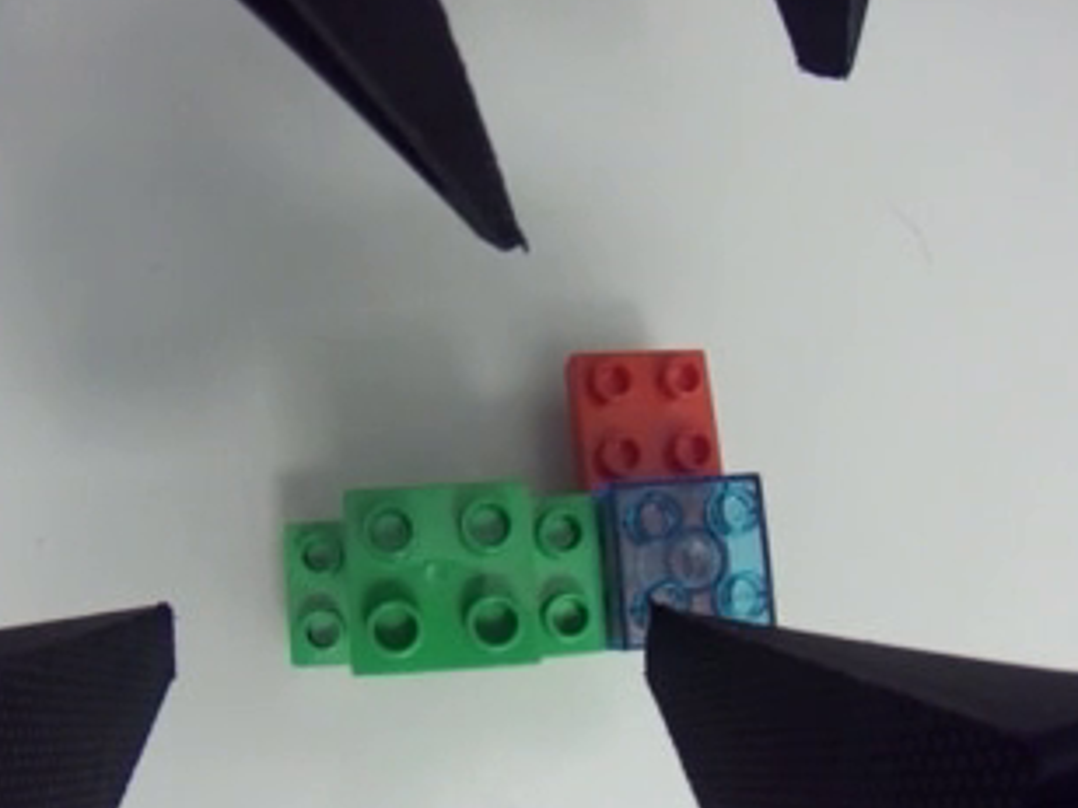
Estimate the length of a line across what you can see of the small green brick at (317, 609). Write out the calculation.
True span ≈ 3.0 cm
Endpoints: (312, 522), (320, 661)
Span in pixels = √((320 − 312)² + (661 − 522)²) = 139 px
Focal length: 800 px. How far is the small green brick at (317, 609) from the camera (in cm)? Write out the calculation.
Distance = focal length × true span ÷ span in pixels = 800 × 3.0 ÷ 139 = 17.3 cm
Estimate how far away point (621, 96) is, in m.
0.222
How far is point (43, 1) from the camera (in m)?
0.234
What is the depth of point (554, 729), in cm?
17.8
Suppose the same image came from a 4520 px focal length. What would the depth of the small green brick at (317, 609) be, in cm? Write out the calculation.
Distance = focal length × true span ÷ span in pixels = 4520 × 3.0 ÷ 139 = 97.6 cm
